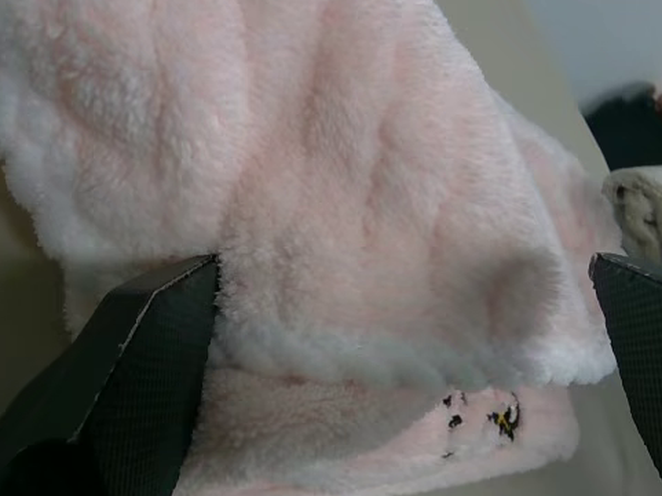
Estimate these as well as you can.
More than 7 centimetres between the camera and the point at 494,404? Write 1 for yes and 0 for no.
1
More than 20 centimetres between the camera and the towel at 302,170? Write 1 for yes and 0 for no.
0
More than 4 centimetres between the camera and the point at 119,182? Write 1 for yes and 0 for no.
1
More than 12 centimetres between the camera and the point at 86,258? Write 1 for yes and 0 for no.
0
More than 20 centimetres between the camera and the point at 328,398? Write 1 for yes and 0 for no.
0
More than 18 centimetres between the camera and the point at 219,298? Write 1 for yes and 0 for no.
0
